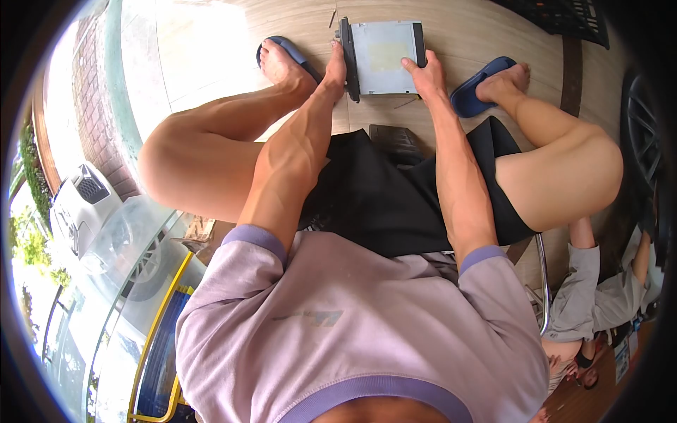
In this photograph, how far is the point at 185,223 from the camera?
957 millimetres

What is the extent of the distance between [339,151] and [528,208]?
32.3 centimetres

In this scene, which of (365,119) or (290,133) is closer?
(290,133)

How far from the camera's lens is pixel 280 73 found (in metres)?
0.434

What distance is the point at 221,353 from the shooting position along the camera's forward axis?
0.441 feet

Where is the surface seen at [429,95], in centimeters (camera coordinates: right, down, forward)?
(16.4, -22.1, 32.4)

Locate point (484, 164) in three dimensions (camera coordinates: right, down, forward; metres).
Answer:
(0.244, -0.089, 0.299)

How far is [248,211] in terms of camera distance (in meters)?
0.220

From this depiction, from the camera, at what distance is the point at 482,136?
0.331 metres

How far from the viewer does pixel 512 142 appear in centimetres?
33.1

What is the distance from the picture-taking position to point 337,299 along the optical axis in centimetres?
21.4

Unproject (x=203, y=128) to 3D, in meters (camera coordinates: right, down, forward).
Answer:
(-0.193, -0.126, 0.244)

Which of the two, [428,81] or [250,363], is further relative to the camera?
[428,81]

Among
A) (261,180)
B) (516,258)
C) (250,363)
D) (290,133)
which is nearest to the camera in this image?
(250,363)

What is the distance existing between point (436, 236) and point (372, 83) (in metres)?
0.350

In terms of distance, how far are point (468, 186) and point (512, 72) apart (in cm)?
43.0

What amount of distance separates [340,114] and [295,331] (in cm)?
57.1

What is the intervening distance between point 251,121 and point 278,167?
5.75 inches

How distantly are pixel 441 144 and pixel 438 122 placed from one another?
0.045 metres

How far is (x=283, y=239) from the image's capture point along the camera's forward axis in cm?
22.5

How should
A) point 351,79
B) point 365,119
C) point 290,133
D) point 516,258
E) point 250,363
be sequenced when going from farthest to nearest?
1. point 516,258
2. point 365,119
3. point 351,79
4. point 290,133
5. point 250,363

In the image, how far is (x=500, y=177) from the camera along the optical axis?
27.0 cm

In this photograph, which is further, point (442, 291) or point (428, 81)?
point (428, 81)
